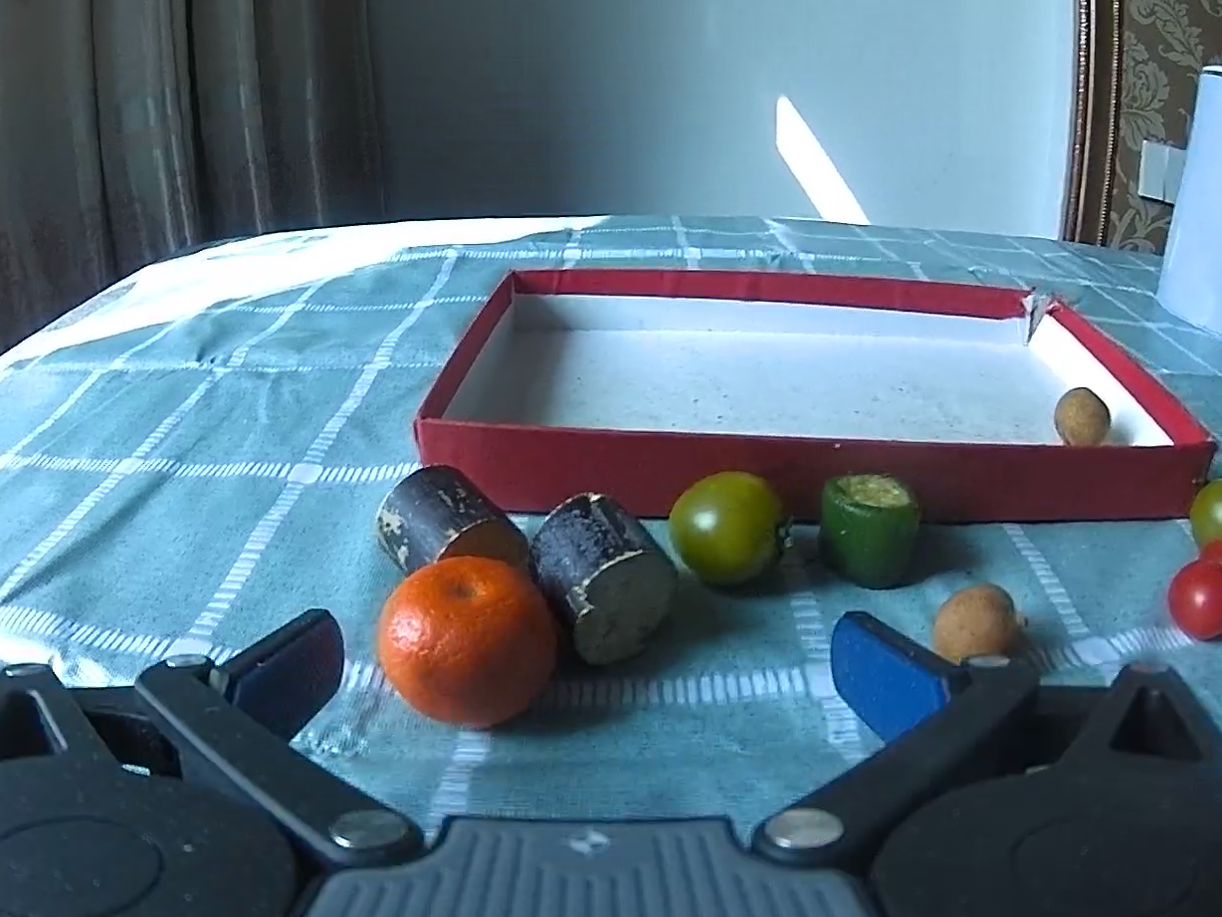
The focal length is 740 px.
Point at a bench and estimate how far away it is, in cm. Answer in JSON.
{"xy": [110, 443], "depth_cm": 29.9}
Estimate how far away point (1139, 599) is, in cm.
19.5
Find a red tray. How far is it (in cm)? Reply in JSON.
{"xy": [808, 467], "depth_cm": 22.9}
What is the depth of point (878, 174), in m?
1.090
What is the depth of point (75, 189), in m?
0.730
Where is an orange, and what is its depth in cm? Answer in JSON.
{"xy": [466, 653], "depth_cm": 15.9}
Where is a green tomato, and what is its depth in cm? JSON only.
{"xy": [727, 527], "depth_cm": 20.8}
